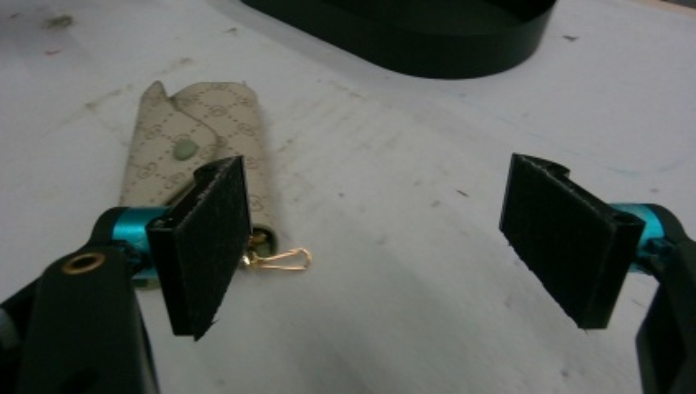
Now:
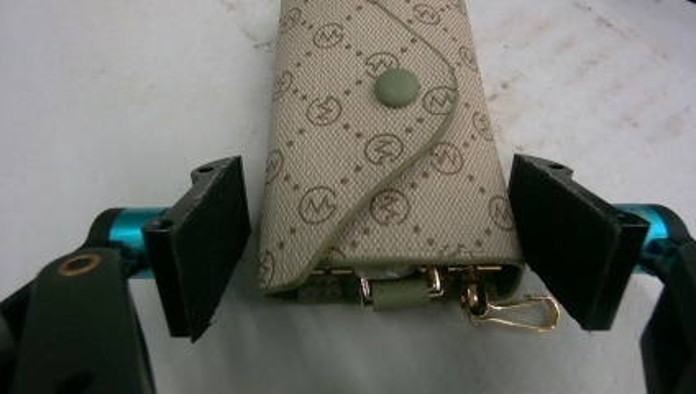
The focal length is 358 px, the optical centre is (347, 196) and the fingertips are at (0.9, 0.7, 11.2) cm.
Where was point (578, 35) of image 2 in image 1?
[338, 104]
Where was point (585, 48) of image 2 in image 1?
[341, 111]
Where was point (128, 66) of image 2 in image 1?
[39, 178]
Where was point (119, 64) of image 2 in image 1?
[32, 178]
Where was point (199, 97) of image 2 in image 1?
[89, 186]
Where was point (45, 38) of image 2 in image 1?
out of view
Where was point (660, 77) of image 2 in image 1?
[386, 118]
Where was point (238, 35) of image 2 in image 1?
[118, 145]
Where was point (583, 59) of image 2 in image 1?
[340, 117]
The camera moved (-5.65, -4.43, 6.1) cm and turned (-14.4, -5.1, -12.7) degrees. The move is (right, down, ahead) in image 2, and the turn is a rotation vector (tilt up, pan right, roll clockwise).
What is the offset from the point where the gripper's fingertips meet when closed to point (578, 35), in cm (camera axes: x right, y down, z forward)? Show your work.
Same point in image 1: (338, 104)
Lens distortion: small
With the camera's turn undone = (338, 104) rotated by (14.4, 5.1, 12.7) degrees = (404, 3)
Disparity in x = 404 - 578 = -174 px
Pixels from centre = 404 - 347 = 57 px
Depth = (focal length × move right - pixels from centre × move ahead) / disparity = (358 × (-5.65) - 57 × 6.1) / (-174) = (-2022.7 - 347.7) / (-174) = -2370.4 / (-174) = 13.6 cm
Right of the camera ≈ 8.9 cm
Down from the camera ≈ -6.2 cm
From the fingertips = (right, down, depth) - fingertips = (8.9, -6.2, 13.6) - (0.9, 0.7, 11.2) = (8.0, -6.9, 2.4) cm
Is that point where the fingertips would close? no
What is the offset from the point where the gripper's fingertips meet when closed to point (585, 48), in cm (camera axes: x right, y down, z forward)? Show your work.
Same point in image 1: (341, 111)
Lens distortion: small
With the camera's turn undone = (341, 111) rotated by (14.4, 5.1, 12.7) degrees = (405, 12)
Disparity in x = 405 - 585 = -180 px
Pixels from centre = 405 - 347 = 58 px
Depth = (focal length × move right - pixels from centre × move ahead) / disparity = (358 × (-5.65) - 58 × 6.1) / (-180) = (-2022.7 - 353.8) / (-180) = -2376.5 / (-180) = 13.2 cm
Right of the camera = (x - centre x) × depth / focal length = (585 - 347) × 13.2 / 358 = 8.8 cm
Down from the camera = (y - centre y) × depth / focal length = (48 - 196) × 13.2 / 358 = -5.5 cm
From the fingertips = (right, down, depth) - fingertips = (8.8, -5.5, 13.2) - (0.9, 0.7, 11.2) = (7.9, -6.2, 2.0) cm
Is that point where the fingertips would close? no
